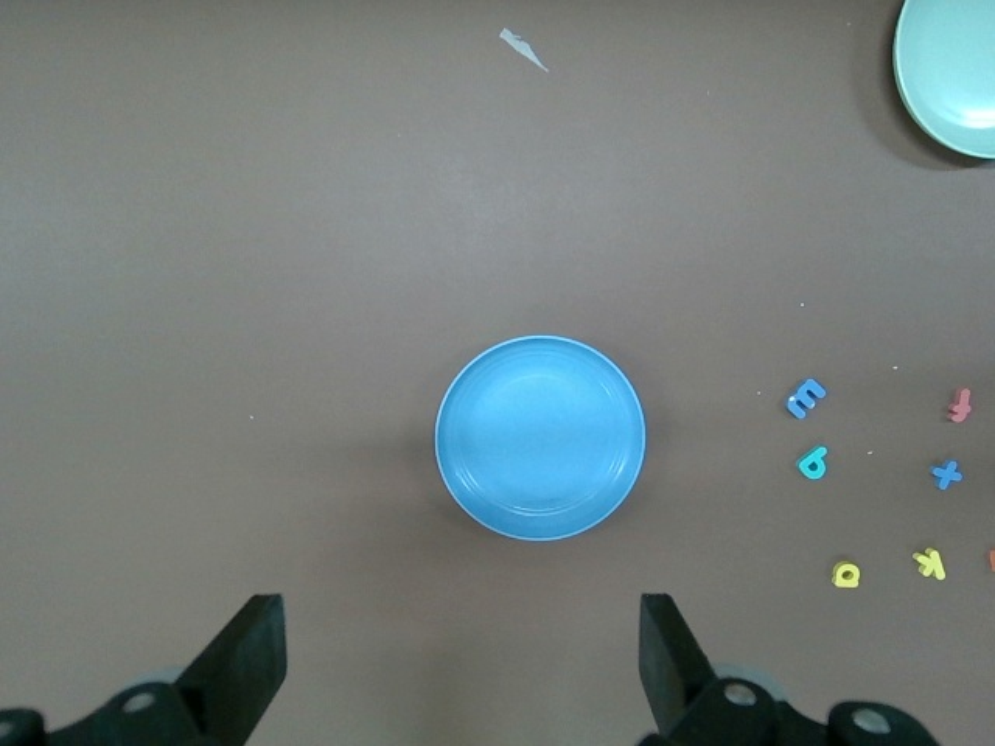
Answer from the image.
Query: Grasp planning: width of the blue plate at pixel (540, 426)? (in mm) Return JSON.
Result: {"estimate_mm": 195}
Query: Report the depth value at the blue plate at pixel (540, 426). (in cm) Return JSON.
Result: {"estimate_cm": 58.1}
